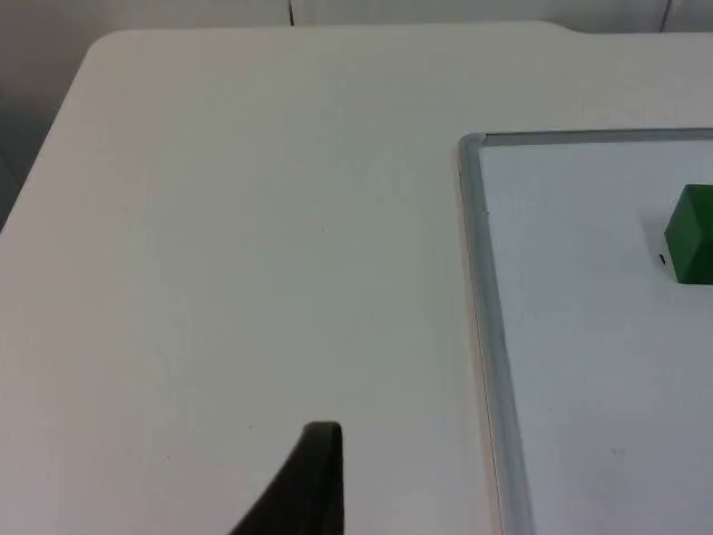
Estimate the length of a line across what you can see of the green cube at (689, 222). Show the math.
Real span ≈ 6.7 cm
Edges: (689, 185), (689, 283)
Span in pixels = 283 - 185 = 98 px
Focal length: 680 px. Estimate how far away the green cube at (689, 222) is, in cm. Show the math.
Depth = focal length * real span / span in pixels = 680 * 6.7 / 98 = 46.5 cm
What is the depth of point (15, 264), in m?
0.516
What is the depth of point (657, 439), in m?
0.404
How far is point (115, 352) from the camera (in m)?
0.460
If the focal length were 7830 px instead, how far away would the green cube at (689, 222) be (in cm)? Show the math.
Depth = focal length * real span / span in pixels = 7830 * 6.7 / 98 = 535.3 cm
